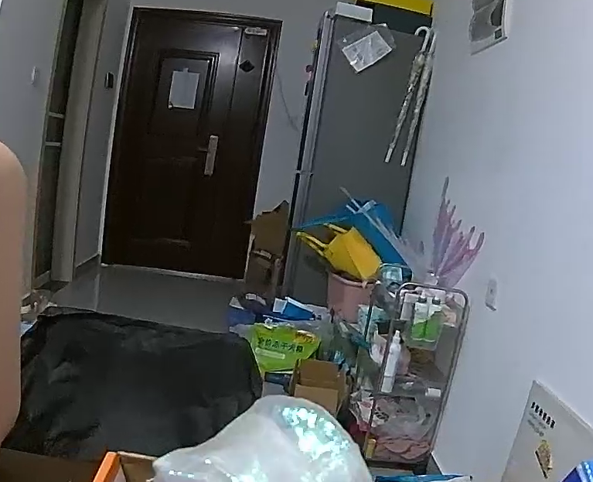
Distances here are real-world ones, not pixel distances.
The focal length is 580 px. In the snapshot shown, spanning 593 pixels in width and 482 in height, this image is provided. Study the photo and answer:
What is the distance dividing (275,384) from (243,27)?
10.048ft

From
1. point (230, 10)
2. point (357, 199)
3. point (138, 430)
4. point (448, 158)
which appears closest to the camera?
point (138, 430)

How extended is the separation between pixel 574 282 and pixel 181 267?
12.146 ft

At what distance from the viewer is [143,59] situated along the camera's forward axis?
14.166 feet

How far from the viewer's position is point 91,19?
3621mm

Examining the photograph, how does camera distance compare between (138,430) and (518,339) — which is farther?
(518,339)

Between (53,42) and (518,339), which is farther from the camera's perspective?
(53,42)

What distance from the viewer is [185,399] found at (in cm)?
104.4

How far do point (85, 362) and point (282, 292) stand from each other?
6.256 ft

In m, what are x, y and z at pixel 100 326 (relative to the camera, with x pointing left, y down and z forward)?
(0.385, 0.160, 1.086)

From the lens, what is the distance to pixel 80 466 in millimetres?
383

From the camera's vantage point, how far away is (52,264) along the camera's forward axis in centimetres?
367.6

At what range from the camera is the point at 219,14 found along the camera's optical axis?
4.280m

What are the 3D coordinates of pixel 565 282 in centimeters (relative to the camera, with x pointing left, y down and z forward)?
(-64.3, 7.7, 128.2)

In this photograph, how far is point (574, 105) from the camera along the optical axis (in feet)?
4.428

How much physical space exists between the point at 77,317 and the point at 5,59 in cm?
182.7

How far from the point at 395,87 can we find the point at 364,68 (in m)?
0.175

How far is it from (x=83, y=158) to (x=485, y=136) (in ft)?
9.077

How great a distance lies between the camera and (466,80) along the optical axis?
7.189 feet

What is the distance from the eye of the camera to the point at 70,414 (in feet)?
3.411

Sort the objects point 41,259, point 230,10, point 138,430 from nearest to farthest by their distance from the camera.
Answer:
point 138,430 → point 41,259 → point 230,10

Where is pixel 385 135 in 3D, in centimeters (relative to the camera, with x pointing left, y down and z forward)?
(-43.3, -53.0, 280.7)

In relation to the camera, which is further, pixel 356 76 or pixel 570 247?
pixel 356 76
